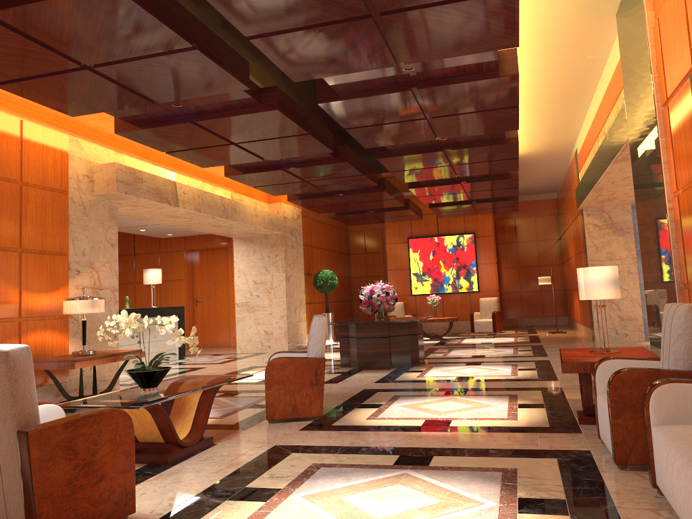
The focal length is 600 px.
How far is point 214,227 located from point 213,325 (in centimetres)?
475

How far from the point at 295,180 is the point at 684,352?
7889 mm

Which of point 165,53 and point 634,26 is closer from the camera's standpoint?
point 165,53

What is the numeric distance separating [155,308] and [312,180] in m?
4.31

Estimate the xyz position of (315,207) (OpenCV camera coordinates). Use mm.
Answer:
(-715, -661, 13919)

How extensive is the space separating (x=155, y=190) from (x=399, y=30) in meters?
5.51

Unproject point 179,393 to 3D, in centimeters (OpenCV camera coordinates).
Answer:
(-119, 113, 428)

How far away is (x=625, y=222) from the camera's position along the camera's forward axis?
39.7 ft

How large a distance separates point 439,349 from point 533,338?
2739 mm

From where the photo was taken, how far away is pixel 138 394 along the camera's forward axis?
435 centimetres

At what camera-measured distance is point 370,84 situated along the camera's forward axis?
640 centimetres

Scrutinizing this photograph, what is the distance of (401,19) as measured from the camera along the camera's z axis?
4752 mm

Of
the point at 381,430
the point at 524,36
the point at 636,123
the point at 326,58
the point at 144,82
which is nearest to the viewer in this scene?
the point at 381,430

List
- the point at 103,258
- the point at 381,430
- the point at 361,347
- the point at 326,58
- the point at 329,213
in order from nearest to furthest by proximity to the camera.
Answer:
the point at 381,430 → the point at 326,58 → the point at 103,258 → the point at 361,347 → the point at 329,213

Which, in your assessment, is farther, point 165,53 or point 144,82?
point 144,82

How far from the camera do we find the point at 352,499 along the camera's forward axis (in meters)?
3.30

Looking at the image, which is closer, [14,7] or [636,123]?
[14,7]

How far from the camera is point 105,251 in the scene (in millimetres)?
8484

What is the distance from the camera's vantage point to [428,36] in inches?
200

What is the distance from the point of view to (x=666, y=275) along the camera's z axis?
18.0 feet

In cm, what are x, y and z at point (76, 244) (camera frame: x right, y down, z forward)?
(-358, 12, 793)

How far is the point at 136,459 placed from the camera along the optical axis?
4.32 m

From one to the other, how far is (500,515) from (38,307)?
615 cm
